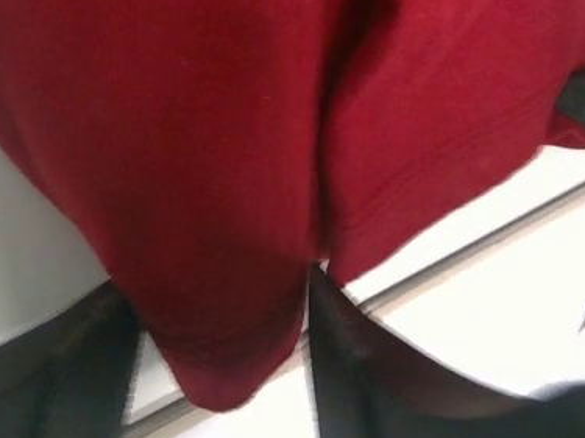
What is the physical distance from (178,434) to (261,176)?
10.4cm

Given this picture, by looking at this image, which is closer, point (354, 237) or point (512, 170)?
point (354, 237)

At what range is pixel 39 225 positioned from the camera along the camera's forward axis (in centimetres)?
12.2

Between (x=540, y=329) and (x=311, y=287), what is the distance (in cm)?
23.8

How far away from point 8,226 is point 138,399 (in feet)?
0.25

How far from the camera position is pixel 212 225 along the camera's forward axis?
0.12 metres

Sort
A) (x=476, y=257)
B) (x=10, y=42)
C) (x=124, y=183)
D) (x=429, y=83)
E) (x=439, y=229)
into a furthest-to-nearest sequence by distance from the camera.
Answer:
(x=476, y=257)
(x=439, y=229)
(x=429, y=83)
(x=124, y=183)
(x=10, y=42)

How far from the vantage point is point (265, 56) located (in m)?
0.11

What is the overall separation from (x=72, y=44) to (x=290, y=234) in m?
0.06

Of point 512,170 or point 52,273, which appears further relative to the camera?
point 512,170

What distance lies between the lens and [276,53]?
10.8 cm

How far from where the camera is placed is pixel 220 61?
0.344ft

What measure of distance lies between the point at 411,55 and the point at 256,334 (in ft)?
0.24

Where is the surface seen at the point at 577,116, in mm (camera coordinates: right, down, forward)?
(89, -32, 197)

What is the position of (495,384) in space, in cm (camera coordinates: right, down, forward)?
(10.8, 8.8, 33.8)

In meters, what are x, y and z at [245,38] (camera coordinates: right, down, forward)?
(-0.008, -0.031, 0.104)

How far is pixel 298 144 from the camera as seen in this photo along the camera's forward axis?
124 mm

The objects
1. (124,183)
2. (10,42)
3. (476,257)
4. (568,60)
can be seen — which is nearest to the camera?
(10,42)

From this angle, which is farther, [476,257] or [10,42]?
[476,257]

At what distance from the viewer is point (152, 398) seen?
17.8 cm

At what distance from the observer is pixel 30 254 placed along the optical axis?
0.410 ft

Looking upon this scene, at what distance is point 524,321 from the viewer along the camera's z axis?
1.014 ft
